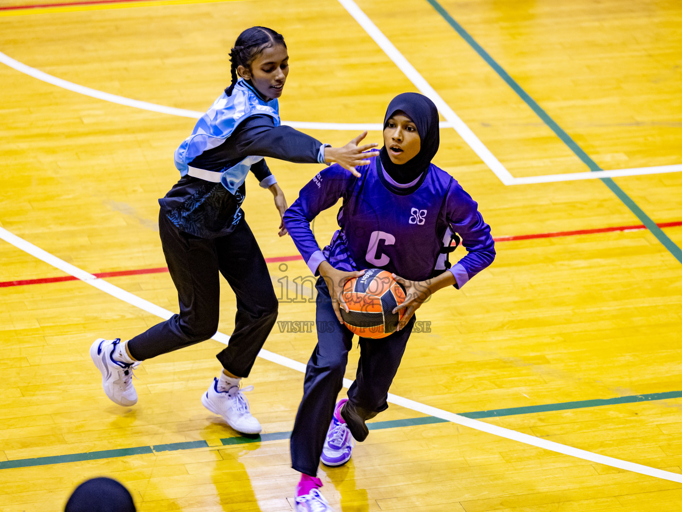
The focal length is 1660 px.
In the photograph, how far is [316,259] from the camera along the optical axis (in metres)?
7.29

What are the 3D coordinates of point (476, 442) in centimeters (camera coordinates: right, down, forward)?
(72, 98, 878)

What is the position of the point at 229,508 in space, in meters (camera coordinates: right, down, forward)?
(-0.53, 1.20, 7.90)

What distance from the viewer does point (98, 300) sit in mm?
10395

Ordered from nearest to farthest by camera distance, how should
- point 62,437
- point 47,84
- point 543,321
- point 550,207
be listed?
point 62,437 < point 543,321 < point 550,207 < point 47,84

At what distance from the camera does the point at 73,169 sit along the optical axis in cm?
1273

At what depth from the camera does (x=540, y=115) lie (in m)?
14.7

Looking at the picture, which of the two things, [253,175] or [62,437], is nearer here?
[62,437]

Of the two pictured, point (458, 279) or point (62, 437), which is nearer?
point (458, 279)

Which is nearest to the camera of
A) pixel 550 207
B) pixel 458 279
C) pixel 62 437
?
pixel 458 279

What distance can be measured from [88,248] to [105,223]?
480 mm

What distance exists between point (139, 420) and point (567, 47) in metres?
9.38

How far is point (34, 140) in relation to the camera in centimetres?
1335

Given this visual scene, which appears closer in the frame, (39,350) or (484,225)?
(484,225)

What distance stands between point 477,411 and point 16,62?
25.5ft

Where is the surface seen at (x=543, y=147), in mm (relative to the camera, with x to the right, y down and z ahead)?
(1687, -900, 13815)

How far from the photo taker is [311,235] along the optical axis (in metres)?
7.35

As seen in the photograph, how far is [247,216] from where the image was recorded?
39.3 feet

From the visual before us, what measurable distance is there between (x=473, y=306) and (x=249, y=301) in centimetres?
291

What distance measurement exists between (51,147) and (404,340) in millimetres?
6278

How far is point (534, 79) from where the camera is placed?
15.8 meters

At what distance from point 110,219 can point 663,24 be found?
8.46 metres

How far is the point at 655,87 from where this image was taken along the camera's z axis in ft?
51.5
